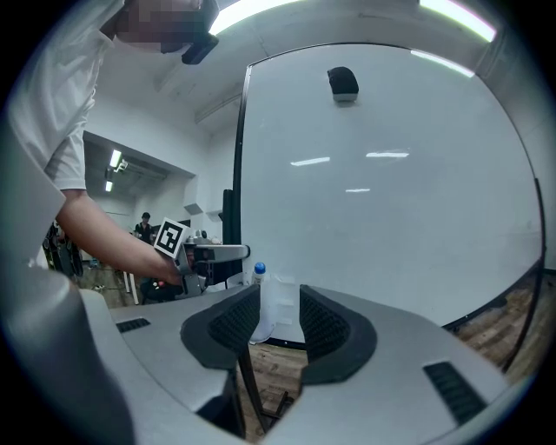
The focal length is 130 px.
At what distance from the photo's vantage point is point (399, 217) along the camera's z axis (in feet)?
0.573

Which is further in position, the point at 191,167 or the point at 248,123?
the point at 191,167

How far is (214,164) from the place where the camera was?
2.149 m

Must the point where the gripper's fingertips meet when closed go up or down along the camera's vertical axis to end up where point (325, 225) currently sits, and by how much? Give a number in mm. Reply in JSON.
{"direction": "up", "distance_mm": 46}

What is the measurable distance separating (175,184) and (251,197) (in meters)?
3.655

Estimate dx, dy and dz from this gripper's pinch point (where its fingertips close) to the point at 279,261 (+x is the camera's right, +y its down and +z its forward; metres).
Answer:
(0.008, 0.019, 0.127)

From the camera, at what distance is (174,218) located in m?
2.576

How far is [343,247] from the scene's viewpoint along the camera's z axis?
20.4 cm

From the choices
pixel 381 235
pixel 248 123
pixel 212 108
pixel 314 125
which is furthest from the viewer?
pixel 212 108

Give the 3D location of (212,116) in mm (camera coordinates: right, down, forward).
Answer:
(-1214, -1913, 1869)

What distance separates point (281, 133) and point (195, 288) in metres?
0.364

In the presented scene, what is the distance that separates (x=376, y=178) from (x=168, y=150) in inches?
101.64

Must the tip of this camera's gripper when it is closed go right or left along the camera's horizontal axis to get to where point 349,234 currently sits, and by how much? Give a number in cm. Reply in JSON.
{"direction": "right", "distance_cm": 12.4}

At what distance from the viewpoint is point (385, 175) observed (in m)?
0.187

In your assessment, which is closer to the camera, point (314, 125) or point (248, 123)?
point (314, 125)

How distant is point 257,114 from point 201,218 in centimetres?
225.8

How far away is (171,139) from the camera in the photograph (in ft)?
5.180

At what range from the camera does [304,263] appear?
8.67 inches

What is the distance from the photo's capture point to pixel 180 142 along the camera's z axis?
5.656 ft

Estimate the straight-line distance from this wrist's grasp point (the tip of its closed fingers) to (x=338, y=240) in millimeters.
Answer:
148

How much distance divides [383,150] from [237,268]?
0.377m

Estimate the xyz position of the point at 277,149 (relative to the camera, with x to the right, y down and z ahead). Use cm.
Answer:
(-0.3, -14.7, 25.0)

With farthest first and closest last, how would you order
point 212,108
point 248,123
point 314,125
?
point 212,108, point 248,123, point 314,125

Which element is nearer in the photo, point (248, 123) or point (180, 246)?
point (180, 246)

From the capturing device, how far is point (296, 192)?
9.28 inches

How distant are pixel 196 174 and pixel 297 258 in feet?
8.326

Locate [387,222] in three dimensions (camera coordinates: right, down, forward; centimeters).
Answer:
(18.1, 0.1, 18.4)
